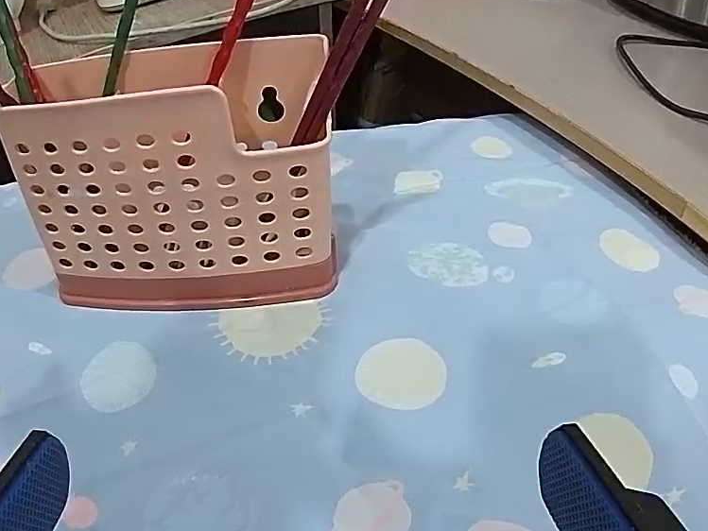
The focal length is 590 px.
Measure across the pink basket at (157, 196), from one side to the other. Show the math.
Real size ~ 16.0 cm
Edge pixels: (156, 48), (177, 308)
Size in pixels = sqrt((177 - 156)**2 + (308 - 48)**2) = 261 px
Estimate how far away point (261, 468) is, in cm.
28.0
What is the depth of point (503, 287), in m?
0.355
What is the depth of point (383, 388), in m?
0.310
